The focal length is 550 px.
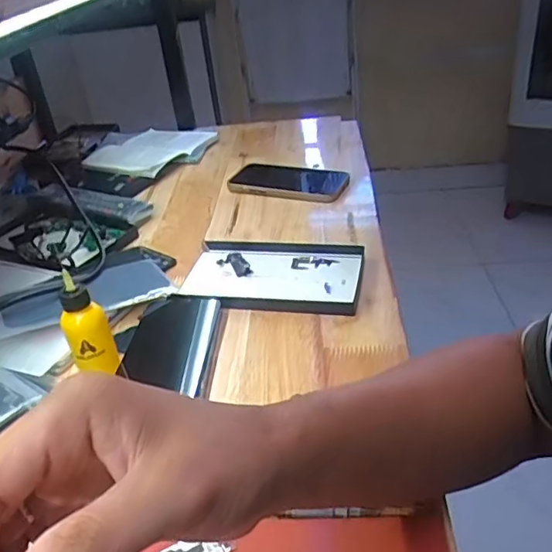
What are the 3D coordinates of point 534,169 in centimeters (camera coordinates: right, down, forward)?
(70.0, -28.8, 149.1)

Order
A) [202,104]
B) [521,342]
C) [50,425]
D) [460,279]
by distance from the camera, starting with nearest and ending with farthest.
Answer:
[50,425], [521,342], [460,279], [202,104]

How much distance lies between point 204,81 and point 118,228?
1.23 metres

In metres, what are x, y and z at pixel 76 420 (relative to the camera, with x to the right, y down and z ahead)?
(-0.068, 0.049, 0.188)

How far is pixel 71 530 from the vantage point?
158 millimetres

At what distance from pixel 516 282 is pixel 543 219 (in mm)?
203

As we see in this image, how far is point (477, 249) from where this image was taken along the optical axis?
5.242 ft

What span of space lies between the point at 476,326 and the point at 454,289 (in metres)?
0.15

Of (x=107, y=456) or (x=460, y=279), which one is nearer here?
(x=107, y=456)

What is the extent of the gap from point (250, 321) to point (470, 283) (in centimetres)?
120.0

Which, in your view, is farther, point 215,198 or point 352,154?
point 352,154

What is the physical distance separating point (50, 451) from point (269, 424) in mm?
82

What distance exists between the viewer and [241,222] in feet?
2.25

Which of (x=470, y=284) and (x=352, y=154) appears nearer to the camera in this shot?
(x=352, y=154)

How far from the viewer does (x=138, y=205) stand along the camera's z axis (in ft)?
2.33

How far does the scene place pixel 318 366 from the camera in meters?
0.47

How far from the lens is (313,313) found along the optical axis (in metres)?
0.52

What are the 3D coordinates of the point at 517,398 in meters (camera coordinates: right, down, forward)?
(0.152, 0.077, 0.346)

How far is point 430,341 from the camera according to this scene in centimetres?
169.9

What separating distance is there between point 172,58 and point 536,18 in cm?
109.9

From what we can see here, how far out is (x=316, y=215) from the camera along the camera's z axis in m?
0.68

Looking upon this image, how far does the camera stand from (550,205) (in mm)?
1555

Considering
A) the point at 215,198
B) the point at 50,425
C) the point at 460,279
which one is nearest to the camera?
the point at 50,425
